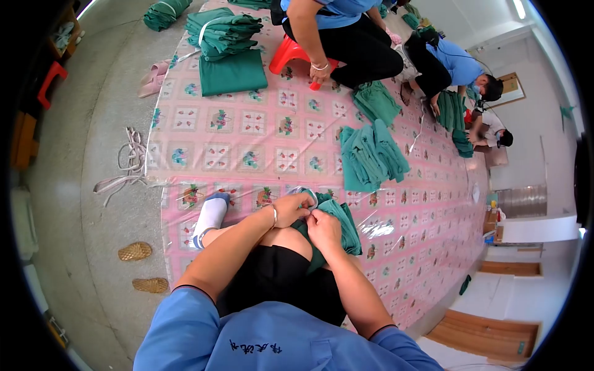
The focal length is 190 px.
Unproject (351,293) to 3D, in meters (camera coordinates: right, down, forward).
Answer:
(0.105, 0.235, 0.336)

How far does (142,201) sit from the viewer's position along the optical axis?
0.732 m

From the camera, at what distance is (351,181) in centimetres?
90.1

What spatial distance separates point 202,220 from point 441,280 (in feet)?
7.246

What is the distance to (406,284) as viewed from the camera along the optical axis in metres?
1.089

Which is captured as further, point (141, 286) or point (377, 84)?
point (377, 84)

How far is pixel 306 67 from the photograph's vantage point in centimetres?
90.1

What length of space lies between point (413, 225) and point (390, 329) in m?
1.103

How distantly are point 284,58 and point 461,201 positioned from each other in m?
2.414

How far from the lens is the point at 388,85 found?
46.98 inches

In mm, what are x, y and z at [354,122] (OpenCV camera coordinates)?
(298, -320, 989)

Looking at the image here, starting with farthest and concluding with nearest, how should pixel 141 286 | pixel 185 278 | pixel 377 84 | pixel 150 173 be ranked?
pixel 377 84, pixel 141 286, pixel 150 173, pixel 185 278

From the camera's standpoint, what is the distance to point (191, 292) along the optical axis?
19.9cm

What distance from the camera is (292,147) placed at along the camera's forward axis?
818mm

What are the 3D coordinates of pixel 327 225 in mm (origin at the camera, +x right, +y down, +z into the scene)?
(59, 100, 414)

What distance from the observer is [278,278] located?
339mm

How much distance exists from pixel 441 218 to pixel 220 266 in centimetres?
184.6

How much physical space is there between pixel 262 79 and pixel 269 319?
0.849m

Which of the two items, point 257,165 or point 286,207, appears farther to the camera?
point 257,165

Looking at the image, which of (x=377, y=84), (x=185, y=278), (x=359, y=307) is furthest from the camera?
(x=377, y=84)

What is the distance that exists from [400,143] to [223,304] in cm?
129.3

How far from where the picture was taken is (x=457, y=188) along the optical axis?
5.380ft
